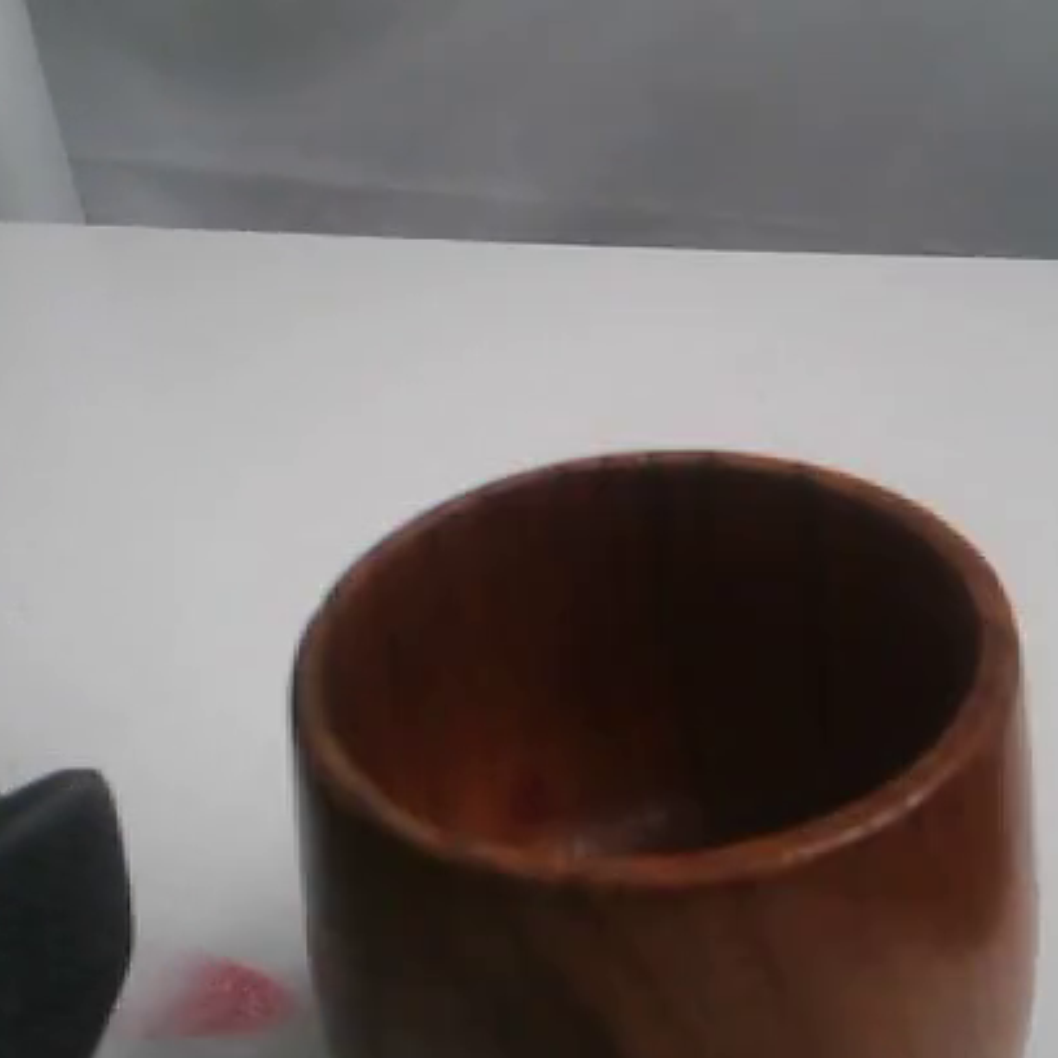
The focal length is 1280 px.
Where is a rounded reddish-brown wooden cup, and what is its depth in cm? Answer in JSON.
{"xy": [656, 1041], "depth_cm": 9.7}
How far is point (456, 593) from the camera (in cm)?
14.0
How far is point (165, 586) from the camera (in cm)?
27.3
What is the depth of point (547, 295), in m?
0.392
